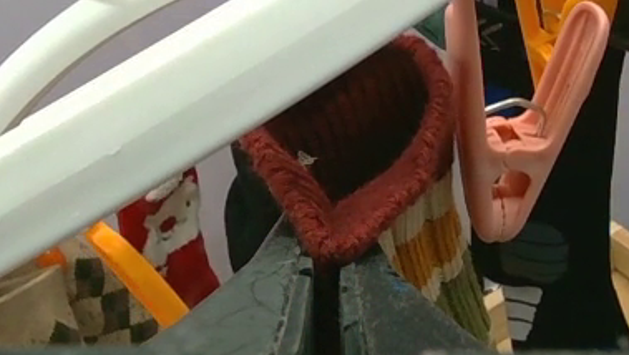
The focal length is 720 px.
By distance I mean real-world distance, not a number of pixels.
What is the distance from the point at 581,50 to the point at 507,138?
0.03 metres

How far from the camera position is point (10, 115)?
0.25m

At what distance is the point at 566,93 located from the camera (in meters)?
0.16

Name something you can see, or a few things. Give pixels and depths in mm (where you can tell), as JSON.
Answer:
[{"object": "pink clip", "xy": [511, 136], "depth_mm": 167}, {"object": "ring", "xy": [196, 80]}, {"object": "striped sock", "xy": [362, 146], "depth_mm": 151}]

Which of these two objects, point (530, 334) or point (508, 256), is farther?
point (530, 334)

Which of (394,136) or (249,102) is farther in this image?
(394,136)

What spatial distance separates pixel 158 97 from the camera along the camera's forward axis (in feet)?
0.35

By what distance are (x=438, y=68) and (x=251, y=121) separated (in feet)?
0.15

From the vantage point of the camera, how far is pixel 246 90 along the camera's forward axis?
0.11 metres

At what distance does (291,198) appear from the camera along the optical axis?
12.9cm

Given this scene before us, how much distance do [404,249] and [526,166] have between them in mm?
42

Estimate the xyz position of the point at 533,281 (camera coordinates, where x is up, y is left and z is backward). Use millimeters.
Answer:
(-62, -131, -428)

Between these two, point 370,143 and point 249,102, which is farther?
point 370,143

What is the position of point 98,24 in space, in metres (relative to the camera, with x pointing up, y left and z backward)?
(0.054, 0.075, -0.251)

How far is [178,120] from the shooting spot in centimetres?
10.8

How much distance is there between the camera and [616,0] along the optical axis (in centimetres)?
19.5

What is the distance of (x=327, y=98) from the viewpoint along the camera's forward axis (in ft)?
0.47

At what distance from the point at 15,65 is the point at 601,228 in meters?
0.31
